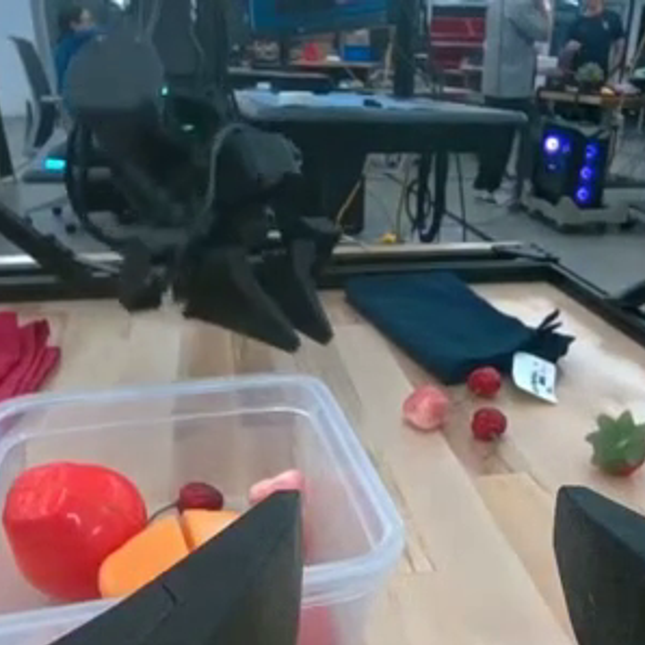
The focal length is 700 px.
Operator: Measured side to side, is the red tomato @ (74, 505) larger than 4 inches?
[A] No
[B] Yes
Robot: A
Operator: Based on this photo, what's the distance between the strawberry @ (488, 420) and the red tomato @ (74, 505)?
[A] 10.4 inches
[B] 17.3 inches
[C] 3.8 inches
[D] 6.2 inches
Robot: A
